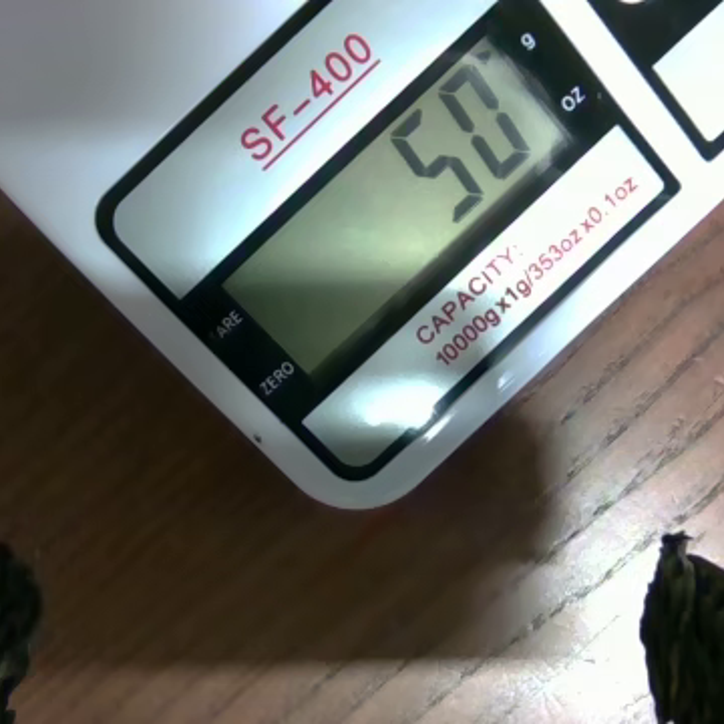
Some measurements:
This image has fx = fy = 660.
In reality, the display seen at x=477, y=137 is 1.9 cm wide.
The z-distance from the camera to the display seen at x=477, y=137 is 9.5 cm.
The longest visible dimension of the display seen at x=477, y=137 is 5.3 cm.
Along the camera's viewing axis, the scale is 9.4 cm out.
